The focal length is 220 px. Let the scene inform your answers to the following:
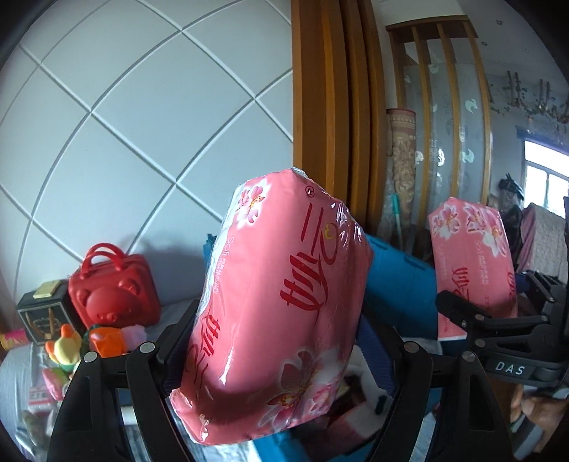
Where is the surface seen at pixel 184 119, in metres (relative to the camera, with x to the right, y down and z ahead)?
(-0.314, -0.403, 0.589)

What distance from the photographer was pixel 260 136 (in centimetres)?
74.4

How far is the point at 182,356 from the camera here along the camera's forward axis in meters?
0.072

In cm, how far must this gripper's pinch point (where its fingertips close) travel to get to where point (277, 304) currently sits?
6.1

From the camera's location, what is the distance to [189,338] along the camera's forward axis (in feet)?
0.257

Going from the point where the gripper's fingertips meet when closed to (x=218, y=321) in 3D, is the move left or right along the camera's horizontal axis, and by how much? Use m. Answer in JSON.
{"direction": "left", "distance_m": 0.022}

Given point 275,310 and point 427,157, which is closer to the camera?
point 275,310

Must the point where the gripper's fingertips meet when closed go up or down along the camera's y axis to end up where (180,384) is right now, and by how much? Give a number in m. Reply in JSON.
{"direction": "down", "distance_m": 0.023}

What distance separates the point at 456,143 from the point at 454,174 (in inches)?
7.71

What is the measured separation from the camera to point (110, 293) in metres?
0.473

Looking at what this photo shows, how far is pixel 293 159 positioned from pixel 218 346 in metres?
0.791

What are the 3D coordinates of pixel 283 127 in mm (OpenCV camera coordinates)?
(12, -453, 777)

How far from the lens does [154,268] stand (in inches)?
27.18

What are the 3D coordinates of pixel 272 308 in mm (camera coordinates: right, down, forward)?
(-3, 22, 71)

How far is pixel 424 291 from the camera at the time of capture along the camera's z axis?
0.374 m

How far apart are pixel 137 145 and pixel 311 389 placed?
75.0 cm

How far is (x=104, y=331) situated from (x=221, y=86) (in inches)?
32.91

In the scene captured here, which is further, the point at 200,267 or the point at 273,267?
the point at 200,267

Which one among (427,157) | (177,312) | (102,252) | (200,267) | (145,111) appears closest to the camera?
(102,252)

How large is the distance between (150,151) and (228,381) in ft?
2.377

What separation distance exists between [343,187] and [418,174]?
0.751 metres

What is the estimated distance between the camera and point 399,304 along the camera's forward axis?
438 millimetres

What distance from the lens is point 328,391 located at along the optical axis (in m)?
0.088

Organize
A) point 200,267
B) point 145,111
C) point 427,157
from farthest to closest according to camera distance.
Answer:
point 427,157, point 200,267, point 145,111

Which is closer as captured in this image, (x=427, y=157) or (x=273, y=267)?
(x=273, y=267)

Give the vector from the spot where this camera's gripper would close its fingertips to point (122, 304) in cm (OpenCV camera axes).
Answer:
(-46.0, 14.5, 36.7)

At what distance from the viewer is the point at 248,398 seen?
6.5cm
